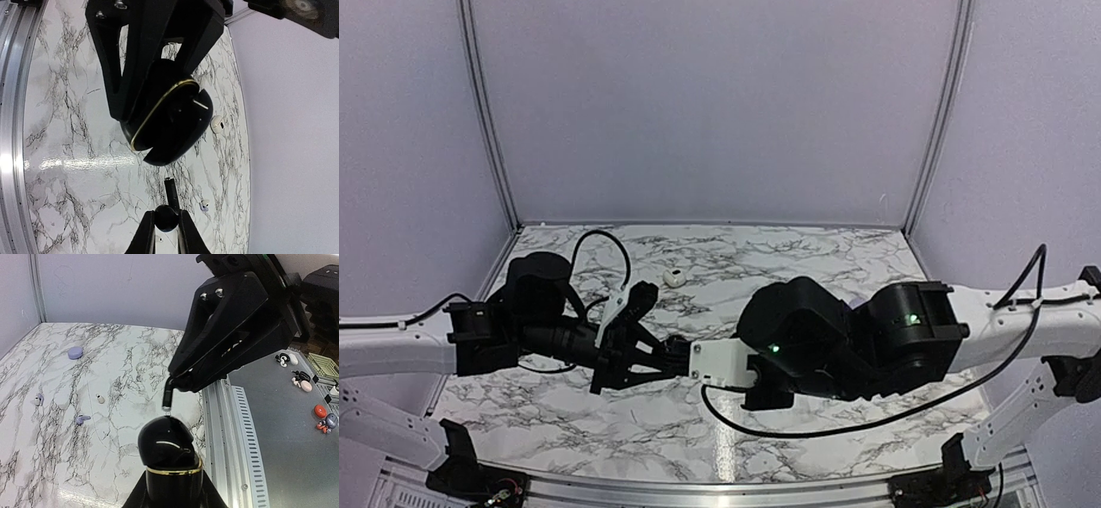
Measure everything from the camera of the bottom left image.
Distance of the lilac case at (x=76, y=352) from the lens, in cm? 47.9 centimetres.
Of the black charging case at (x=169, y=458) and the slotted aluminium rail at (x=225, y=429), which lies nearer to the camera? The black charging case.
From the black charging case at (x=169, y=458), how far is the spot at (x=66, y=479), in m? 0.299 metres.
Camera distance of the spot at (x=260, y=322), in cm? 10.6 centimetres.
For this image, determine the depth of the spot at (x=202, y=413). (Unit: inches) 15.6 inches.
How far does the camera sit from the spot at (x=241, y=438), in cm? 36.4 centimetres.
